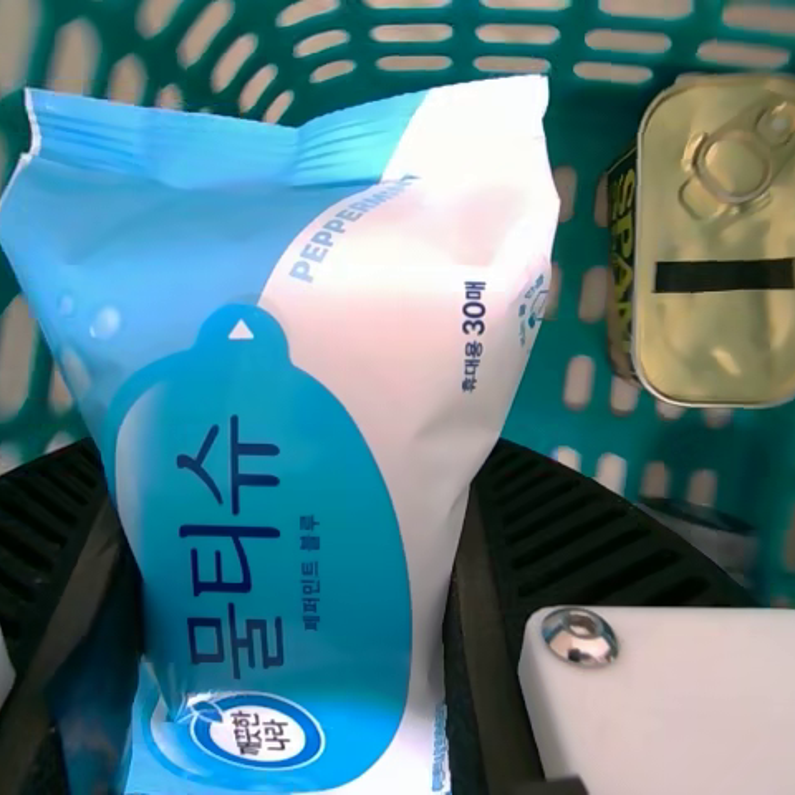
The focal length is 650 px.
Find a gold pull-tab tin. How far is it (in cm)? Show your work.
Position in the image: (739, 249)
Edges: (721, 75), (721, 406)
Apparent size = 406 - 75 = 331 px
Physical size ≈ 10.2 cm
Distance = focal length * physical size / apparent size = 650 * 10.2 / 331 = 20.0 cm
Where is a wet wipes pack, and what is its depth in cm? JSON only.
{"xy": [315, 381], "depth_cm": 8.2}
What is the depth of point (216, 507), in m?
0.086
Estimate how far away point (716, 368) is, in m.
0.201
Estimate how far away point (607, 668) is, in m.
0.062
